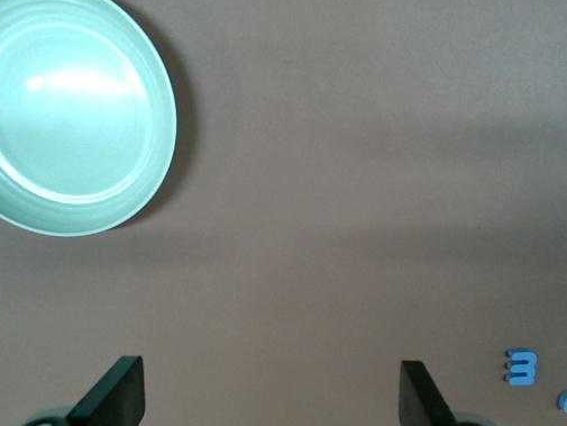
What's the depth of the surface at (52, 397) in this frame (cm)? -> 44.5 centimeters
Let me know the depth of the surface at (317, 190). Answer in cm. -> 37.9 centimeters
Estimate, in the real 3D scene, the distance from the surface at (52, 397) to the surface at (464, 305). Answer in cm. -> 41.8 centimeters
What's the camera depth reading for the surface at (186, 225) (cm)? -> 39.2 centimeters
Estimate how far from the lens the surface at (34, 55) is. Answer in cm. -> 35.7 centimeters
